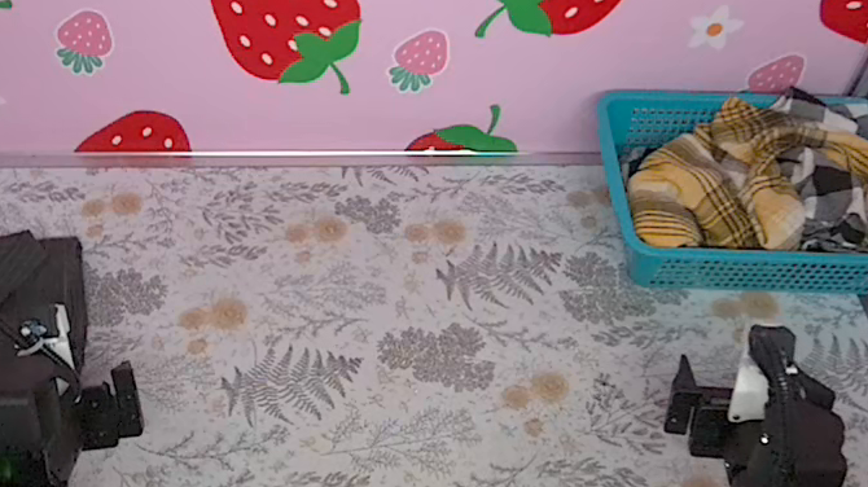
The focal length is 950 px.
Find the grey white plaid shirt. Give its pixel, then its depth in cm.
(840, 211), 101.5 cm
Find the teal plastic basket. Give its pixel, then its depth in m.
(663, 268), 1.055 m
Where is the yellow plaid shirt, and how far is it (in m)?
(720, 185), 1.056 m
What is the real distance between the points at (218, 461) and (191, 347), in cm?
14.6
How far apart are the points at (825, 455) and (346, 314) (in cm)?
51.9
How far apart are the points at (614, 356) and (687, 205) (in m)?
0.187
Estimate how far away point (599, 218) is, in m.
1.177
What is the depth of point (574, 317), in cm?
108.3
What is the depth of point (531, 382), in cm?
102.7
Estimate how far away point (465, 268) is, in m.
1.127
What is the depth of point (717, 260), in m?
1.041
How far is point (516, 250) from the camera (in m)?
1.146
